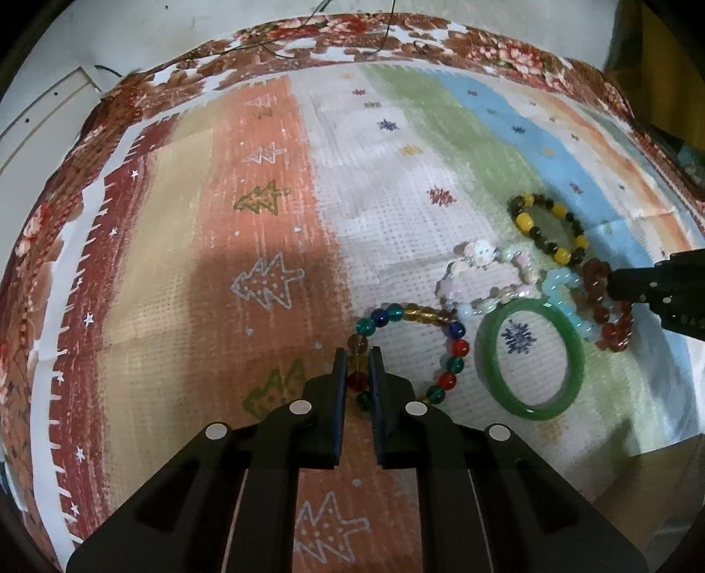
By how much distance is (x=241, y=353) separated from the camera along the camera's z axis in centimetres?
13.2

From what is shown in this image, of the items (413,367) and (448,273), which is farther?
(448,273)

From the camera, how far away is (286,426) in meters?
0.07

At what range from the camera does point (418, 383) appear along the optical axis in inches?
5.01

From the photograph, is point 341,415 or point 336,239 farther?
point 336,239

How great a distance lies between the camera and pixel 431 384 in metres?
0.13

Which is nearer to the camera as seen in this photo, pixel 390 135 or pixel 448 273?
pixel 448 273

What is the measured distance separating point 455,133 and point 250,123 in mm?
230

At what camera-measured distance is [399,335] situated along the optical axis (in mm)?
139

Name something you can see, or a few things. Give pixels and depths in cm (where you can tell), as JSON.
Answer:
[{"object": "green bangle", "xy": [533, 412]}, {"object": "striped patterned cloth", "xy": [264, 264], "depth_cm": 15.9}, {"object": "multicolour glass-bead bracelet", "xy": [461, 347]}]

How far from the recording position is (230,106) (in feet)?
0.93

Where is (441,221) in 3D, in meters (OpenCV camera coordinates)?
(0.059, -0.049, 0.179)

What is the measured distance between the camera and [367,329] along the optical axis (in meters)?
0.14

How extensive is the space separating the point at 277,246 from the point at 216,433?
124 millimetres

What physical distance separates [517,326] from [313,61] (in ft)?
1.78

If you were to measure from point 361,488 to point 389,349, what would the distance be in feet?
0.23

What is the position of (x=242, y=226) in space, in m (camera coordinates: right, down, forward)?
(-0.079, -0.045, 0.173)

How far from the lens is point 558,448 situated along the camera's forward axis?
0.10 meters
